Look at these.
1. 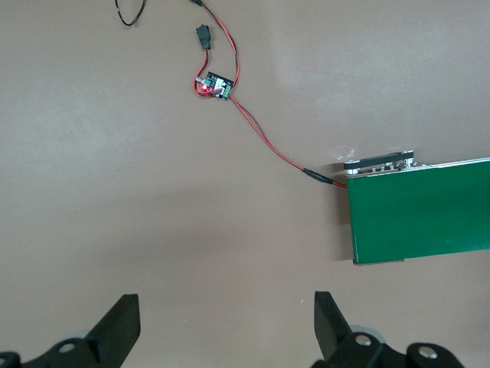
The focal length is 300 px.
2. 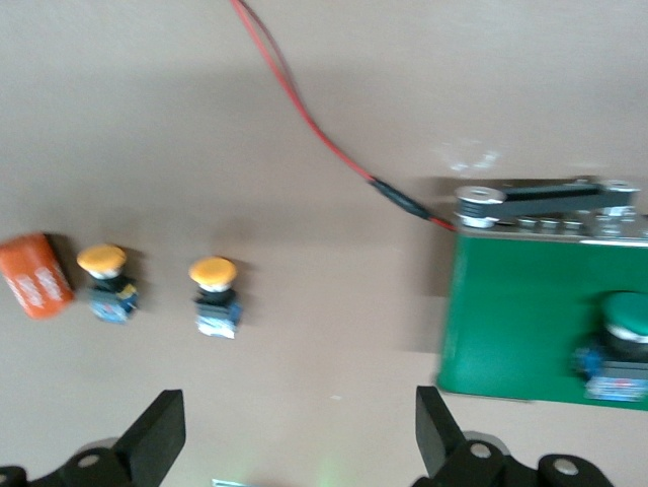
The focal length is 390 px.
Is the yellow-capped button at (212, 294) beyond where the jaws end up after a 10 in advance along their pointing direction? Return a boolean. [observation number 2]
False
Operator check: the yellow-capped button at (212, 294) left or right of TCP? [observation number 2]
The answer is left.
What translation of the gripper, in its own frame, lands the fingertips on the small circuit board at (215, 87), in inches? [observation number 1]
Approximately 1.9 in left, 8.2 in up and 15.1 in forward.
